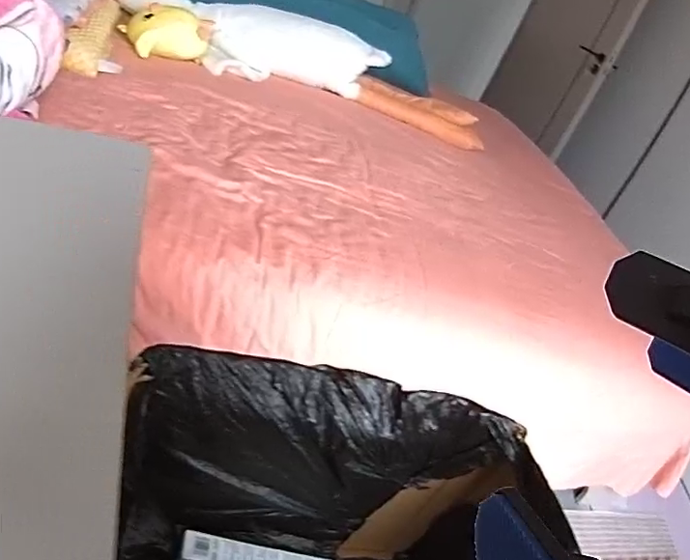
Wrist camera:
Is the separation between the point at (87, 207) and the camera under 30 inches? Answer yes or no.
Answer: Yes.
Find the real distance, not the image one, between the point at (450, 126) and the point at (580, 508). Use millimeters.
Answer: Approx. 1135 millimeters.
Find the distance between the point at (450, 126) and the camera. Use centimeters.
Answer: Approx. 170.7 centimeters.
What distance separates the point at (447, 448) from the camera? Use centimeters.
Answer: Approx. 46.8 centimeters.
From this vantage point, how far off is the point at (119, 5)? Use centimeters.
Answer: Approx. 145.6 centimeters.
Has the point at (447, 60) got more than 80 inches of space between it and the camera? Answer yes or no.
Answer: Yes.
